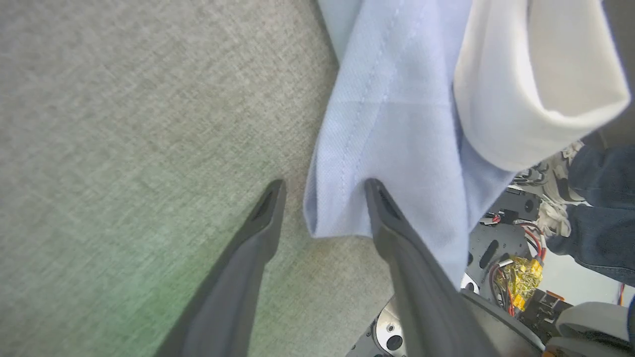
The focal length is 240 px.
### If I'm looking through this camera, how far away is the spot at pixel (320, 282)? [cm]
It's about 10.0cm away.

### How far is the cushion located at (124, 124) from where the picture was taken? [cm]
Roughly 6.5cm from the viewpoint.

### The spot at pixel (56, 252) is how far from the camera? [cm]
The depth is 6.5cm.

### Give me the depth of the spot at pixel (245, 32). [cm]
Roughly 7.3cm from the viewpoint.

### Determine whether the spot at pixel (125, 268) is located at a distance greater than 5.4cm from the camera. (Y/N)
Y

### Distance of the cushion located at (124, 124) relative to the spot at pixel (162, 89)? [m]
My estimate is 0.014m.

